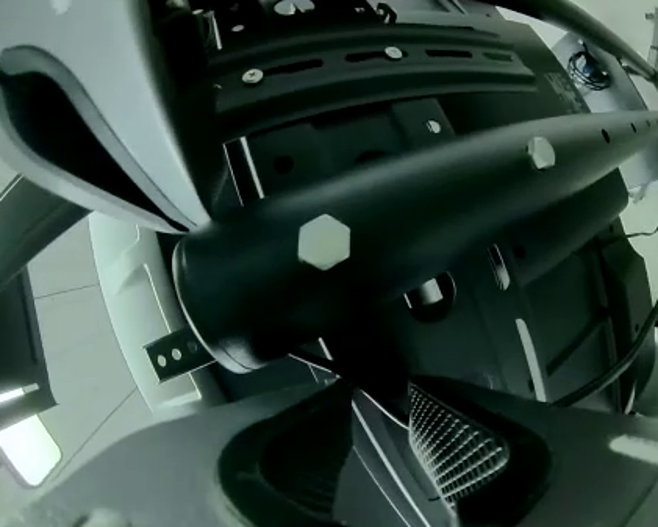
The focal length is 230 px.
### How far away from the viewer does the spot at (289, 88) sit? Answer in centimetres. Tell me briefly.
About 11.4 cm.

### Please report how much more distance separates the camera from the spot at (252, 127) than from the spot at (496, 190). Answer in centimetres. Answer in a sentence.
My estimate is 4.8 cm.

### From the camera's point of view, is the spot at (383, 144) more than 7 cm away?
Yep

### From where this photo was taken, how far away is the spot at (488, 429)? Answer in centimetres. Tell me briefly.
Close to 5.0 cm.

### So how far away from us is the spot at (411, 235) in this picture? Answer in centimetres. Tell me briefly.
Around 6.4 cm.

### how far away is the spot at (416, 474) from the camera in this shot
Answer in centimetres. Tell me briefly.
About 10.6 cm.

